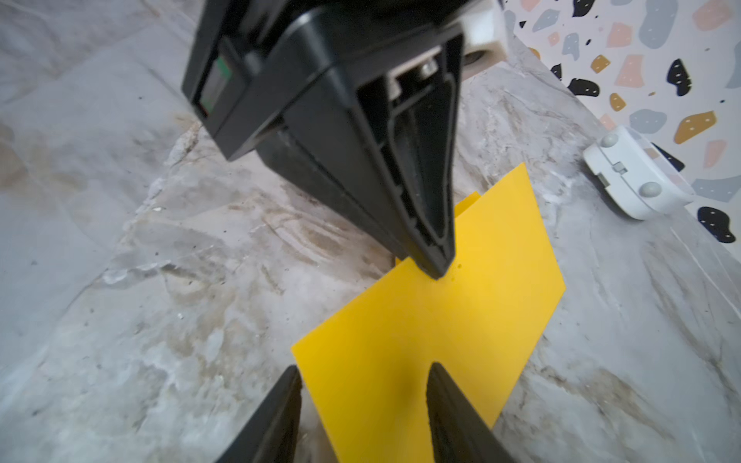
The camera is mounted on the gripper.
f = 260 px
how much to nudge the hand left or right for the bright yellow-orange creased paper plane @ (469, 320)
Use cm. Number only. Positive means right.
+4.9

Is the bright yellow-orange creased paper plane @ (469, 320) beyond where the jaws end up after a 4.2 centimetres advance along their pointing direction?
no

